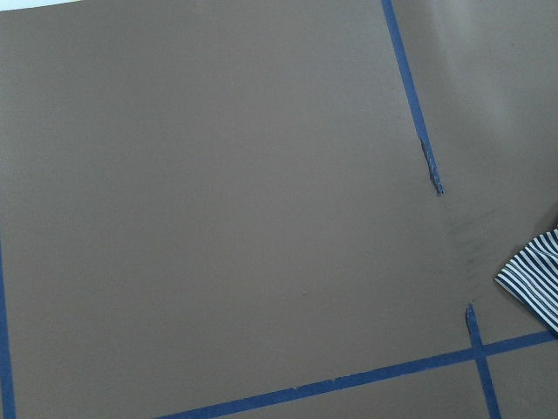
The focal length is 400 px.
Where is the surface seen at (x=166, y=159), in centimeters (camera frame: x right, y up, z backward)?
(-10.6, 4.9, -38.0)

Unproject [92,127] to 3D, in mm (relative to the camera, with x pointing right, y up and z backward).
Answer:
(-176, 79, -382)

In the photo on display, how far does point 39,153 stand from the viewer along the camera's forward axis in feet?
1.230

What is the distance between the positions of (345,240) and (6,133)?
0.332 m

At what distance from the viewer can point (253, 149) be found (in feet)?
1.267

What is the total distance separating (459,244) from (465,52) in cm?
19.8

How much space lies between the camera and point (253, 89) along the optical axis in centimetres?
39.7

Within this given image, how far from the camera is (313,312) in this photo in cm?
36.2

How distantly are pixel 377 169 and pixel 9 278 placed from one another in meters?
0.348

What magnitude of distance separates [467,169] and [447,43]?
135 millimetres

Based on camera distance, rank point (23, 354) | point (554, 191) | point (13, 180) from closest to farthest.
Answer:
point (23, 354)
point (13, 180)
point (554, 191)

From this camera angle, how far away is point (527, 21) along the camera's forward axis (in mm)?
425

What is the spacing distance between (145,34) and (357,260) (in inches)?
11.89

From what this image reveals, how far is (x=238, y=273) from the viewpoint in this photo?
0.365 m

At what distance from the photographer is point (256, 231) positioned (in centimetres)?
37.3

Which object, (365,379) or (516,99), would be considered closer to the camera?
(365,379)

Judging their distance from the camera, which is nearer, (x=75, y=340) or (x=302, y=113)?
(x=75, y=340)

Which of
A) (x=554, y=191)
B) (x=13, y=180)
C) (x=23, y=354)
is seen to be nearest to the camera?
(x=23, y=354)

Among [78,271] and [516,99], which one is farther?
[516,99]

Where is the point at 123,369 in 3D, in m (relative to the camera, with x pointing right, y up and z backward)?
(-0.133, -0.136, -0.346)

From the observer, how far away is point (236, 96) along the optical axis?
1.294ft

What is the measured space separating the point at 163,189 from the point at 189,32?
0.162 m

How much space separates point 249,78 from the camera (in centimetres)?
39.8
